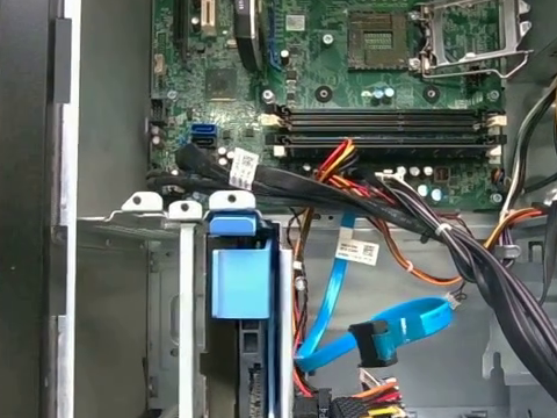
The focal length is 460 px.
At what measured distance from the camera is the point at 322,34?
1.085ft

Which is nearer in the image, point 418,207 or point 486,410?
point 418,207

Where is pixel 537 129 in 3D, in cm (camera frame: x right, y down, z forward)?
(18.4, -5.6, 32.2)

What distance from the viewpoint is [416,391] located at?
315mm

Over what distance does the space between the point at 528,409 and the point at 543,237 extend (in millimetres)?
112

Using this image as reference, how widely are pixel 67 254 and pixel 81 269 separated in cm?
6.4

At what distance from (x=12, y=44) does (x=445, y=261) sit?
277 mm

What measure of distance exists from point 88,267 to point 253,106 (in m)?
0.158

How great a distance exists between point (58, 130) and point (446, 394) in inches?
11.48

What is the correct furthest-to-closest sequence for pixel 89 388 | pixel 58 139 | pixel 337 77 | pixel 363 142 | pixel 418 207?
pixel 337 77 > pixel 363 142 > pixel 418 207 > pixel 89 388 > pixel 58 139

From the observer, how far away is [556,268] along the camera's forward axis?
0.244m

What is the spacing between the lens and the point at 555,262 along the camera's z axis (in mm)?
235

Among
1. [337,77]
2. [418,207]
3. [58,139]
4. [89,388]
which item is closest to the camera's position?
[58,139]

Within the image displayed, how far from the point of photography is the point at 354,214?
0.266 meters

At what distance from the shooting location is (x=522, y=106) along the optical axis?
0.328m

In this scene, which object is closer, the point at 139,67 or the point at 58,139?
the point at 58,139

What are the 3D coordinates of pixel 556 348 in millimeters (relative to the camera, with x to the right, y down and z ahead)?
(128, 64, 202)

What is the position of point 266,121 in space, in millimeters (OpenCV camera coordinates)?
(-8, -57, 306)

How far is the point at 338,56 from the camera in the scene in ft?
1.077

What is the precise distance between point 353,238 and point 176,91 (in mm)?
161

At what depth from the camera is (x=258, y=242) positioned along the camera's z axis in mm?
184

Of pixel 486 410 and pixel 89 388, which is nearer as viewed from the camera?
pixel 89 388

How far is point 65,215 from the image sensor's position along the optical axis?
0.168m
